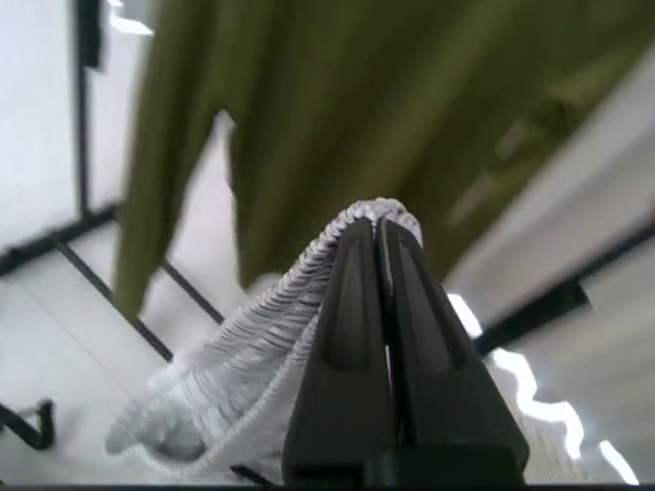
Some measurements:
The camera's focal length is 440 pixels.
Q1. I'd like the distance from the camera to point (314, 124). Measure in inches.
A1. about 16.8 in

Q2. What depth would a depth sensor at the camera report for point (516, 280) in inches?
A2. about 45.6 in

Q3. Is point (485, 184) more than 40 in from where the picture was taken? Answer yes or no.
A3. no

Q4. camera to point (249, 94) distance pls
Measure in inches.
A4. about 16.2 in

